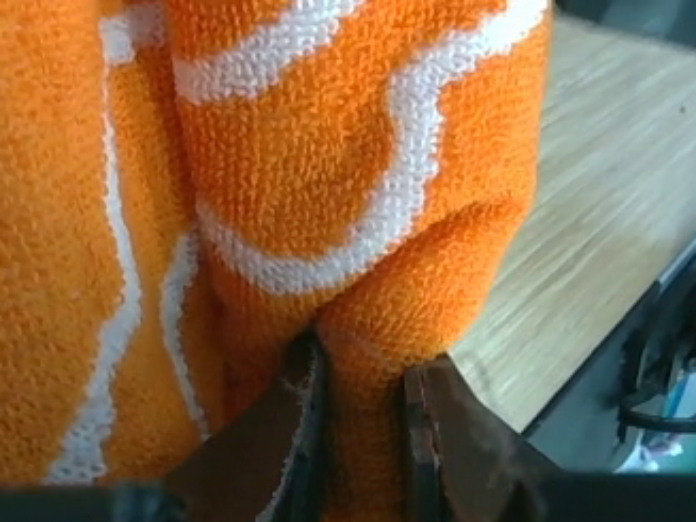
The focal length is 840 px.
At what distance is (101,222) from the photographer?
0.118m

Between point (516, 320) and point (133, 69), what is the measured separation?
18.9cm

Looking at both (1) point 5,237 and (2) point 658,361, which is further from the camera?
(2) point 658,361

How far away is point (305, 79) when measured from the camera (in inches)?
4.31

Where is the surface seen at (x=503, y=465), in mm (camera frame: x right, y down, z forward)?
(16, 21, 84)

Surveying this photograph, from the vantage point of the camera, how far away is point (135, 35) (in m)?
0.117

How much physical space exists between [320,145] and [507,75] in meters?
0.029

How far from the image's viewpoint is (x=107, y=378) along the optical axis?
12.6 centimetres

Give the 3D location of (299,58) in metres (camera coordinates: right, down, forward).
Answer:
(-0.006, -0.026, 0.108)

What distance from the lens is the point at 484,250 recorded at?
0.128m

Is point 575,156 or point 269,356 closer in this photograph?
point 269,356

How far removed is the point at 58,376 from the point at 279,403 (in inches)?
1.37

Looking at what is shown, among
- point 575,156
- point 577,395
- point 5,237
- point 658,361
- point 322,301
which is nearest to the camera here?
point 5,237

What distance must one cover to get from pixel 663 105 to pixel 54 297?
29.2 cm

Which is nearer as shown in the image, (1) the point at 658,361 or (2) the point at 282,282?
(2) the point at 282,282

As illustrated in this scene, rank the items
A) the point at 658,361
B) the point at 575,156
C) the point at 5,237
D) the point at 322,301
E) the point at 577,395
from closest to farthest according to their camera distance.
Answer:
1. the point at 5,237
2. the point at 322,301
3. the point at 575,156
4. the point at 577,395
5. the point at 658,361

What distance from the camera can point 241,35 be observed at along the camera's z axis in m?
0.107

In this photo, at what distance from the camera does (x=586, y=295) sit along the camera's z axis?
0.333 metres

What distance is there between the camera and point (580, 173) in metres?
0.286

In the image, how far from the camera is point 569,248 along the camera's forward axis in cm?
29.9

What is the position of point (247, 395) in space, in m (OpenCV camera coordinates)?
(-0.017, 0.023, 0.147)

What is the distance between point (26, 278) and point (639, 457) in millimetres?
415

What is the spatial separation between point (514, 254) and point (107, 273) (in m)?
0.164
